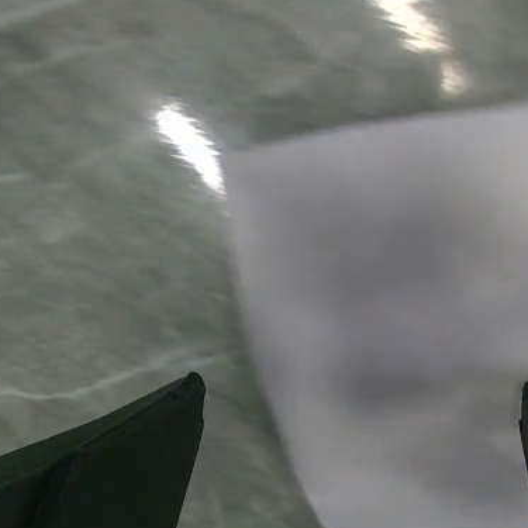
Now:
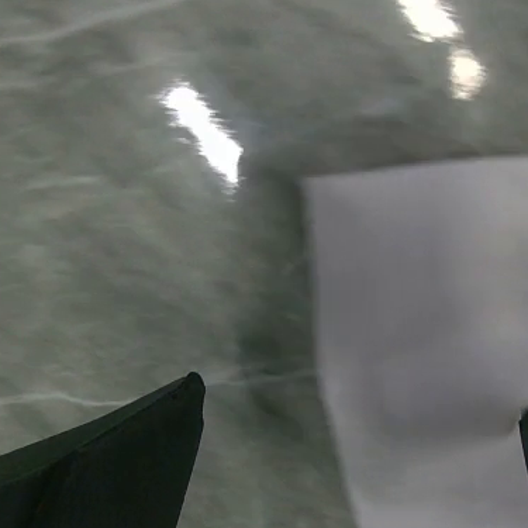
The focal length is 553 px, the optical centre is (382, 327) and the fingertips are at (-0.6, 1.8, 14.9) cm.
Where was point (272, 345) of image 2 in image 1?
[203, 327]
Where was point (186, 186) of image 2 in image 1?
[107, 177]
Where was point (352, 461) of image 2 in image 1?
[298, 439]
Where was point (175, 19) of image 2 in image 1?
[77, 15]
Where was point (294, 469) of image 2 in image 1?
[244, 450]
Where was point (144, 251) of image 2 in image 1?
[73, 243]
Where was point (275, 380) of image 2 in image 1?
[210, 362]
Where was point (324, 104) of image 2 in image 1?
[229, 88]
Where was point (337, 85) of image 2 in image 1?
[237, 67]
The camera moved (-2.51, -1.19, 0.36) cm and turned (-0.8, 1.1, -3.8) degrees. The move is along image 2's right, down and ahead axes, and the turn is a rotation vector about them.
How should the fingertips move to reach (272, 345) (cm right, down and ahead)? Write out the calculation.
In image 1: (203, 327)
Lens distortion: small
Without the rotation = (203, 327) rotated by (0.8, -1.1, 3.8) degrees = (192, 307)
Disparity in x = 192 - 272 = -80 px
Pixels from centre = 192 - 382 = -190 px
Depth = (focal length · move right - pixels from centre · move ahead) / disparity = (553 · (-2.51) - (-190) · 0.36) / (-80) = (-1388.03 - (-68.4)) / (-80) = -1319.63 / (-80) = 16.5 cm
Right of the camera = (x - centre x) · depth / focal length = (272 - 382) · 16.5 / 553 = -3.3 cm
Down from the camera = (y - centre y) · depth / focal length = (345 - 327) · 16.5 / 553 = 0.5 cm
Offset = (right, down, depth) - fingertips = (-3.3, 0.5, 16.5) - (-0.6, 1.8, 14.9) = (-2.7, -1.3, 1.6) cm
Between the fingers? no
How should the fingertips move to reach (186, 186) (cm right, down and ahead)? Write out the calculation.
In image 1: (107, 177)
Lens distortion: small
Without the rotation = (107, 177) rotated by (0.8, -1.1, 3.8) degrees = (103, 149)
Disparity in x = 103 - 186 = -83 px
Pixels from centre = 103 - 382 = -279 px
Depth = (focal length · move right - pixels from centre · move ahead) / disparity = (553 · (-2.51) - (-279) · 0.36) / (-83) = (-1388.03 - (-100.44)) / (-83) = -1287.59 / (-83) = 15.5 cm
Right of the camera = (x - centre x) · depth / focal length = (186 - 382) · 15.5 / 553 = -5.5 cm
Down from the camera = (y - centre y) · depth / focal length = (186 - 327) · 15.5 / 553 = -4.0 cm
Offset = (right, down, depth) - fingertips = (-5.5, -4.0, 15.5) - (-0.6, 1.8, 14.9) = (-4.9, -5.8, 0.6) cm
Between the fingers? no
